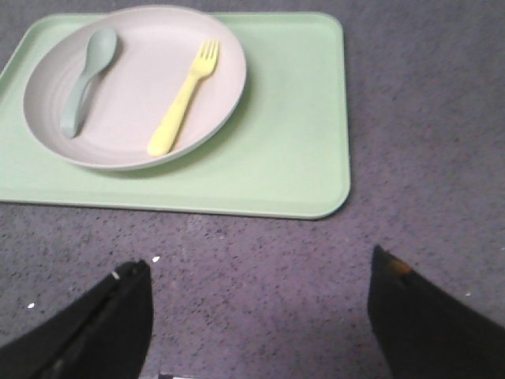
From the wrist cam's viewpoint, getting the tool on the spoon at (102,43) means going up.
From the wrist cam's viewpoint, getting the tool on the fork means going up.
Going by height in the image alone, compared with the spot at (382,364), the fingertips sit higher.
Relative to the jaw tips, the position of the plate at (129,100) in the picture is higher.
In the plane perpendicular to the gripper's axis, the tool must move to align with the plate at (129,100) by 13.3 centimeters to the left and 0.5 centimeters up.
